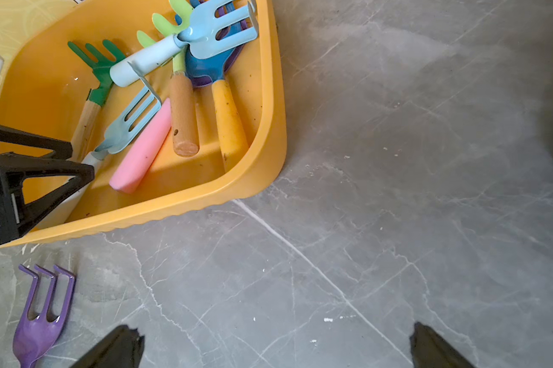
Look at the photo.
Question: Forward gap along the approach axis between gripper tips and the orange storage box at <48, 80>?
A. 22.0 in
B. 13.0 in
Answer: B. 13.0 in

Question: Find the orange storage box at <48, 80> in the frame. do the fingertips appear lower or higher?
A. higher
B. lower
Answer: B. lower

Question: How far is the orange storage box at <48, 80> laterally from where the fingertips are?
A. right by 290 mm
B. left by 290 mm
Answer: B. left by 290 mm

